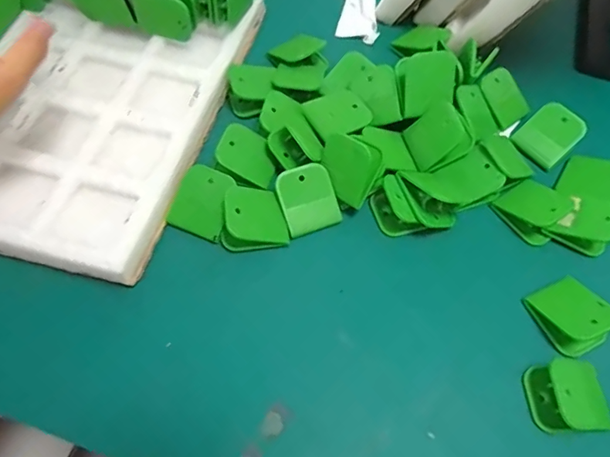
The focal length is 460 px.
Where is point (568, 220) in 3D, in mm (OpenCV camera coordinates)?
(225, -7, 389)

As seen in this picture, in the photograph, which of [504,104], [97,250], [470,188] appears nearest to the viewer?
[97,250]

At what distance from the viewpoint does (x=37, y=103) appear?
0.42m

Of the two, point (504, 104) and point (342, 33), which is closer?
point (504, 104)

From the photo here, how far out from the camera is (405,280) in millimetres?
397

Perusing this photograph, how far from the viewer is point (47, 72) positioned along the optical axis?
0.43 meters

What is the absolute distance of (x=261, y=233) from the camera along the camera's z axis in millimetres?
379

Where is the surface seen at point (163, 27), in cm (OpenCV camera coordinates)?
(-14.5, -20.7, 48.0)

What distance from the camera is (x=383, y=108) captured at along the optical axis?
0.42 metres

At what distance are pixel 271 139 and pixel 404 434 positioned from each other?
0.884ft

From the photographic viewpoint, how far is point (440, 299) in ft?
1.28

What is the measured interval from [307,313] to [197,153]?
0.17 m

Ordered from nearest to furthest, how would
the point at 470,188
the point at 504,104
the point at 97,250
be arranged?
the point at 97,250 → the point at 470,188 → the point at 504,104

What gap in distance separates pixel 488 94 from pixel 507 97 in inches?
0.89

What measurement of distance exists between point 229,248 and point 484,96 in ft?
0.93

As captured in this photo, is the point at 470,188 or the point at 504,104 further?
the point at 504,104

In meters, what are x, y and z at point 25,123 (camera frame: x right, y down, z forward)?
(-0.244, -0.092, 0.411)

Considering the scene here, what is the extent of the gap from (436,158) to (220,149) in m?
0.19

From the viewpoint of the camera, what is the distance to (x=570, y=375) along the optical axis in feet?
1.05

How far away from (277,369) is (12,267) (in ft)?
0.75

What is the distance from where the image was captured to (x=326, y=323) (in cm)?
39.7

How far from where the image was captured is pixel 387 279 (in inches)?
15.69

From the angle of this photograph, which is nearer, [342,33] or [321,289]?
[321,289]
